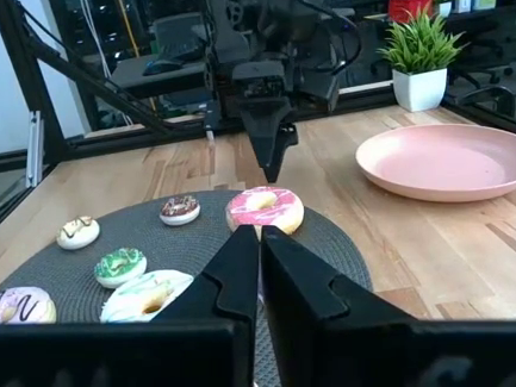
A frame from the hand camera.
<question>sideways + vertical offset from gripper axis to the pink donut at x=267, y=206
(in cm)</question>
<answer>Right: 4 cm, then down: 13 cm</answer>
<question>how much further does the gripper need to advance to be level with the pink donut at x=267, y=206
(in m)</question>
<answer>Around 0.29 m</answer>
